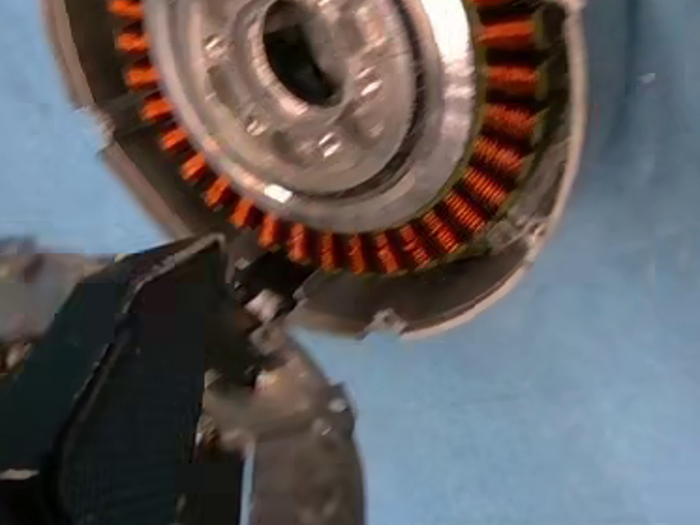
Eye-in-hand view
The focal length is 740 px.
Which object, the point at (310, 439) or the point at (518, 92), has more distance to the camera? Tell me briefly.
The point at (310, 439) is farther.

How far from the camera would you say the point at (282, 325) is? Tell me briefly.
Around 132 mm.

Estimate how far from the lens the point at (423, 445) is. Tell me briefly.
Maybe 170 mm.

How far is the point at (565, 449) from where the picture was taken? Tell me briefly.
The camera is 147 mm from the point at (565, 449).

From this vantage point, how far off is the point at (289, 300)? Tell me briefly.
The camera is 132 mm from the point at (289, 300).

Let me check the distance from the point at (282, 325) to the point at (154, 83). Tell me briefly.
My estimate is 50 mm.

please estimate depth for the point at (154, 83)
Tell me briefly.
135 mm or so.

